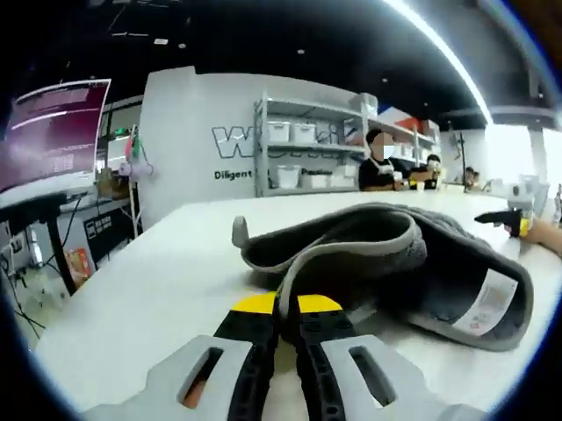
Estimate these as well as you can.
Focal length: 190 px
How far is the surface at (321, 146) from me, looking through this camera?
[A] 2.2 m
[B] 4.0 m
[A] 2.2 m
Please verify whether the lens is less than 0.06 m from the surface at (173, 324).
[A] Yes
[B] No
[B] No
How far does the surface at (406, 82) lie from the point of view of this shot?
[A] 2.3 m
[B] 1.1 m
[A] 2.3 m
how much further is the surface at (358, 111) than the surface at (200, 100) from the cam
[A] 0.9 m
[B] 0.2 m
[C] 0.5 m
[C] 0.5 m
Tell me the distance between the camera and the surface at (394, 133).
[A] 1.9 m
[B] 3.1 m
[B] 3.1 m
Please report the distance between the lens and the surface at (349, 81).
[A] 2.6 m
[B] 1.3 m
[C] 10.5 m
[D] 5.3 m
[A] 2.6 m
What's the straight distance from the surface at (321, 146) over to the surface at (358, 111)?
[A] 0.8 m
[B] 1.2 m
[B] 1.2 m
